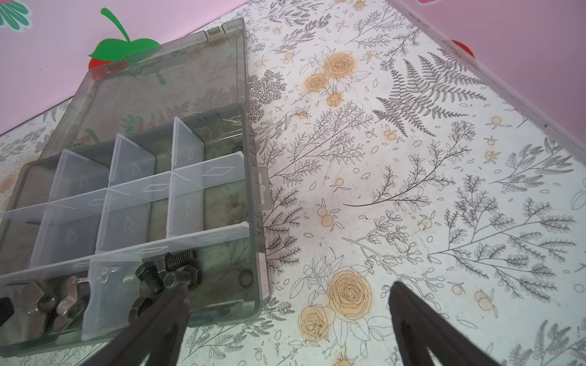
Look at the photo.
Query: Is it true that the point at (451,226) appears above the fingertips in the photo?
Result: Yes.
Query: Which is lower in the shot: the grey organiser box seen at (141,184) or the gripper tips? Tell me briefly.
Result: In the shot, the gripper tips appear lower than the grey organiser box seen at (141,184).
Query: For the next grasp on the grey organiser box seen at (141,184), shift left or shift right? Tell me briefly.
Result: Going by the photo, left.
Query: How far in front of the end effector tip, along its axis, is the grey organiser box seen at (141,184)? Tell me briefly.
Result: Estimated 128 mm.
